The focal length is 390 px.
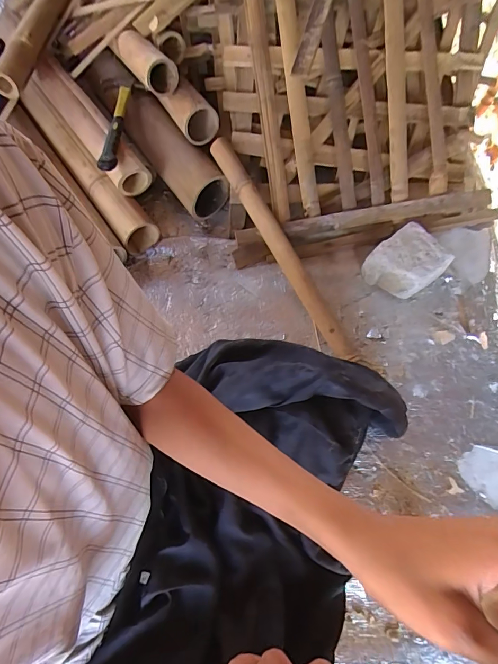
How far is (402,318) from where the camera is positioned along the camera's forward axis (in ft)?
2.653

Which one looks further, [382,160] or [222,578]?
[382,160]

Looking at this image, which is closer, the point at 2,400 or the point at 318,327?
the point at 2,400

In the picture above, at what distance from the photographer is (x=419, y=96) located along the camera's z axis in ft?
2.909

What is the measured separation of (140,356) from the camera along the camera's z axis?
0.359m

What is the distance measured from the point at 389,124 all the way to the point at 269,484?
2.620 feet

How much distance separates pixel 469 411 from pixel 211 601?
0.566 meters

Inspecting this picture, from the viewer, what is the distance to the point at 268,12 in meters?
0.817

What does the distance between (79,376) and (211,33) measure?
876 millimetres

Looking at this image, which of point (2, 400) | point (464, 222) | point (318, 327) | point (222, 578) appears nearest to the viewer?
point (2, 400)

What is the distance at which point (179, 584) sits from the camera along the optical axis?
0.451 m

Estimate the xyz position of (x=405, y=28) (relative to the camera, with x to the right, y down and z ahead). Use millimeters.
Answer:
(305, -585, 821)

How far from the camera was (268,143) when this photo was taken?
80.6 centimetres

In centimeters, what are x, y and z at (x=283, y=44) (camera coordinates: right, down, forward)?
(6.8, -56.4, 82.9)

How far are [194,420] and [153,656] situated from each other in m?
0.327

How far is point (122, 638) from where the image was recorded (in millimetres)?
417

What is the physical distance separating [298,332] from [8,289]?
2.006ft

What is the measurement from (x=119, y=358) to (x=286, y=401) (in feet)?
1.019

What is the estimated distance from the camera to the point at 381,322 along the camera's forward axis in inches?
31.60

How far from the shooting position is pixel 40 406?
0.225 meters

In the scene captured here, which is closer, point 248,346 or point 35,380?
point 35,380

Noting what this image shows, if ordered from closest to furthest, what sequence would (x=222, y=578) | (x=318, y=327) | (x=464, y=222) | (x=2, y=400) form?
(x=2, y=400)
(x=222, y=578)
(x=318, y=327)
(x=464, y=222)

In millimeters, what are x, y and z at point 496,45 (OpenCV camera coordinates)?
(1204, -1376, 2047)
